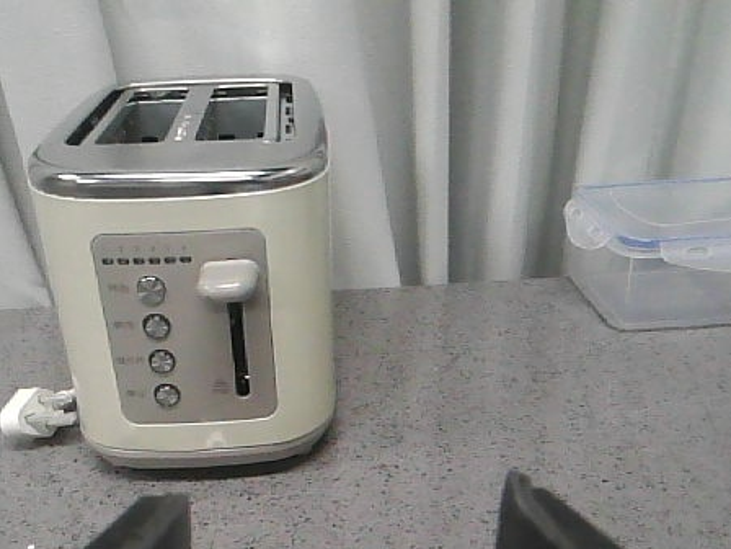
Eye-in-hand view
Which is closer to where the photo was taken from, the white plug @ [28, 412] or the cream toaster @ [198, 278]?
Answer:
The closer one is the cream toaster.
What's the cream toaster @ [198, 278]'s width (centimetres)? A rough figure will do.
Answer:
Maybe 14 centimetres.
